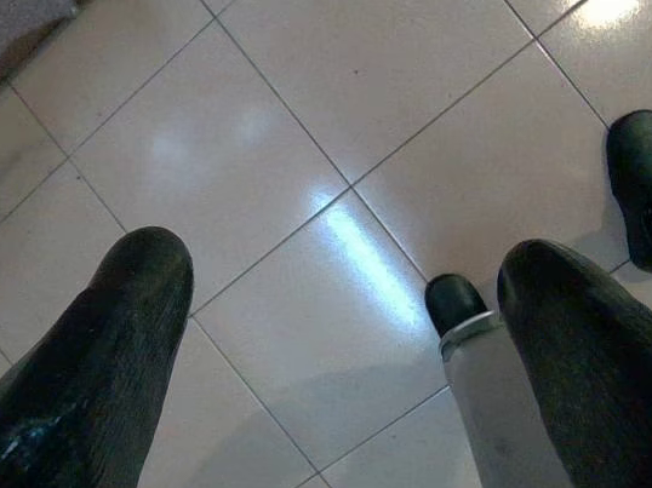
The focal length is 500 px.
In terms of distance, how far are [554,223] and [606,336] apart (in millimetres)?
603

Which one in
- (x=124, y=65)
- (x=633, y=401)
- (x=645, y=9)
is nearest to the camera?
(x=633, y=401)

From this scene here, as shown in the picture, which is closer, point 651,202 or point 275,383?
point 651,202

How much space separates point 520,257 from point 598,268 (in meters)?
0.015

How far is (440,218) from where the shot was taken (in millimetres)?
639

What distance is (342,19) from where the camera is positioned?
0.622 metres

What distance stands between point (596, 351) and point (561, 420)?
0.70 inches

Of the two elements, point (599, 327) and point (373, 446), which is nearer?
point (599, 327)

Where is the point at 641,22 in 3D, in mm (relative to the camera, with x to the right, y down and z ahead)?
(371, -261, 577)

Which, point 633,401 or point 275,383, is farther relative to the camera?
point 275,383

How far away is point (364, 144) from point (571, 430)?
583 millimetres

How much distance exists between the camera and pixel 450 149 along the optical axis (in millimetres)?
625

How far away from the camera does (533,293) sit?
90mm

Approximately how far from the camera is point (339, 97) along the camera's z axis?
63.6cm

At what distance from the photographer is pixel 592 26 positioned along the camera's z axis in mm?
584

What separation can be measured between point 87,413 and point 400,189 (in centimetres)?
60.4

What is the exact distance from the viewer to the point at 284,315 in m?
0.686

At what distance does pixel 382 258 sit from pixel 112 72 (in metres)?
0.460

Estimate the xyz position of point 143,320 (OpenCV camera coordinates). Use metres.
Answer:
(-0.028, 0.012, 0.074)

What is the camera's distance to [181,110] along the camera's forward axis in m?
0.668

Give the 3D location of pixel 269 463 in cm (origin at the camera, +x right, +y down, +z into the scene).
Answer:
(-8.4, 32.7, 72.2)

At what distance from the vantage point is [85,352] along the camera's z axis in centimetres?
6.2

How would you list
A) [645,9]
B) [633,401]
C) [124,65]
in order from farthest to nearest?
[124,65]
[645,9]
[633,401]
